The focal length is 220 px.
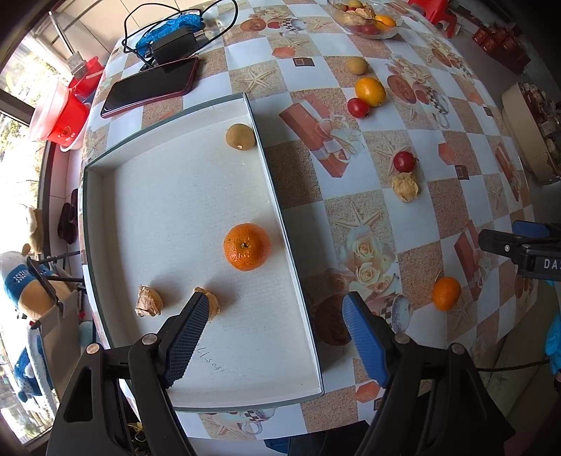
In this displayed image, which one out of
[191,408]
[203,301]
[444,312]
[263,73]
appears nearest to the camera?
[203,301]

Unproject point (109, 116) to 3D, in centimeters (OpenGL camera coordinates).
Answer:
(-23.9, 17.7, -20.2)

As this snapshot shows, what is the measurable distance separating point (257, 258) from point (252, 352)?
93mm

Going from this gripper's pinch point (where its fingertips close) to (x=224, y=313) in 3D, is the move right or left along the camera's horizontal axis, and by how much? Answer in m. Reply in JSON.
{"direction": "left", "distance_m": 0.046}

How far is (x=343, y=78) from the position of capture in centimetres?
19.3

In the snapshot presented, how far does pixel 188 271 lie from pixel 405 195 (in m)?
0.211

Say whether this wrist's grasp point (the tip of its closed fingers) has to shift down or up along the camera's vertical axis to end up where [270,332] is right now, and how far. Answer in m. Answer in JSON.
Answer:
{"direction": "down", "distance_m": 0.048}

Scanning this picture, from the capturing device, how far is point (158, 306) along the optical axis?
166 millimetres

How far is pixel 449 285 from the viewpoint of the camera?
15.4 cm

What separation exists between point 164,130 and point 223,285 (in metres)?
0.164

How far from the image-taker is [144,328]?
183mm

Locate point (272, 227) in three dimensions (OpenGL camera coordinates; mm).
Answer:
(-2, 11, -185)

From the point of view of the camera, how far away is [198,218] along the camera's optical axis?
18.7 centimetres

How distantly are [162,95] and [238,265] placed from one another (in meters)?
0.227

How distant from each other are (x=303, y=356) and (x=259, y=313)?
2.32 inches

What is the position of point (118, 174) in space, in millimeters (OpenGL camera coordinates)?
(-183, 75, -194)

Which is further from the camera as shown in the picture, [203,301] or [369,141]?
[369,141]

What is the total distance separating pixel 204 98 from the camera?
0.199 m

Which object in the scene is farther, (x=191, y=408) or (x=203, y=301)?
(x=191, y=408)

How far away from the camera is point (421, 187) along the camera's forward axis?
183mm

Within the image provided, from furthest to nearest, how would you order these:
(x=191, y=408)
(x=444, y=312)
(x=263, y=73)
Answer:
(x=263, y=73) → (x=444, y=312) → (x=191, y=408)

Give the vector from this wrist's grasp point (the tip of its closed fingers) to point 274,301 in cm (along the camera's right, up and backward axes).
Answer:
(-0.1, -1.9, -5.1)

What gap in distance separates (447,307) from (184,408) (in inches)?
10.99

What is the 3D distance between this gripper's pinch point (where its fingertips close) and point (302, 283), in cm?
5.9

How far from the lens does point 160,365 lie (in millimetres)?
59

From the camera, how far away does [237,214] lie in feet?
0.612

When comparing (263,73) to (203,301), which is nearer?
(203,301)
